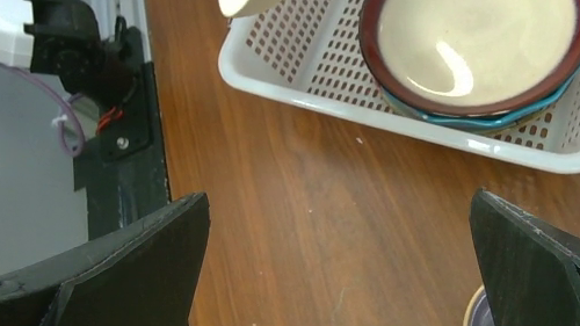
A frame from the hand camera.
If a printed copy of the photo were rotated by 180 degrees once, where would the red-rimmed plate at <476, 34> be, left or right? left
If every pixel's x were replaced by width minus x, which side would the red-rimmed plate at <476, 34> land on, left or right? left
